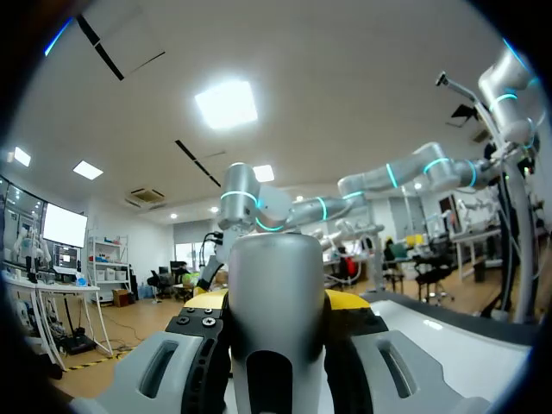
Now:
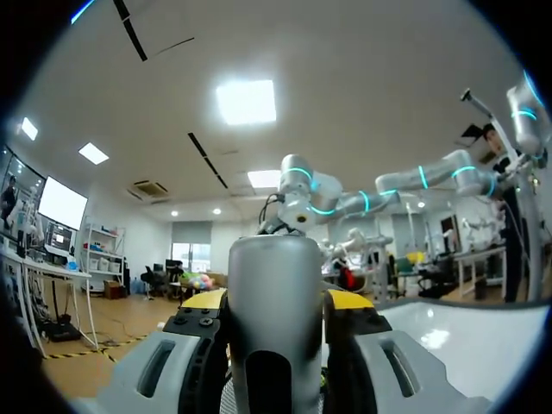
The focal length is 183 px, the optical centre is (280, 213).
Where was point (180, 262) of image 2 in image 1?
[184, 263]
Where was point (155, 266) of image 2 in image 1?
[160, 269]
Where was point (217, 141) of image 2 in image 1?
[204, 144]
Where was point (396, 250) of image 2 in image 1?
[395, 233]
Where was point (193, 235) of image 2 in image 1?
[194, 234]
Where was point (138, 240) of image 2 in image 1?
[141, 246]
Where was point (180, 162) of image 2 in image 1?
[172, 168]
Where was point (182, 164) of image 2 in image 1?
[174, 169]
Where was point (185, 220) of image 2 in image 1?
[185, 221]
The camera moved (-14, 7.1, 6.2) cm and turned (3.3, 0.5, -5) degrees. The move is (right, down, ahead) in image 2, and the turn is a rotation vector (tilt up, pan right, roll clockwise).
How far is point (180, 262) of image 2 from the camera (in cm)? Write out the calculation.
Match in image 1: (184, 263)
Lens distortion: too large to triangulate
Depth by eye ≈ 448.6 cm
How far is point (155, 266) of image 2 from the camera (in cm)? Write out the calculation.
Match in image 1: (160, 269)
Lens distortion: too large to triangulate
Depth by eye ≈ 428.9 cm
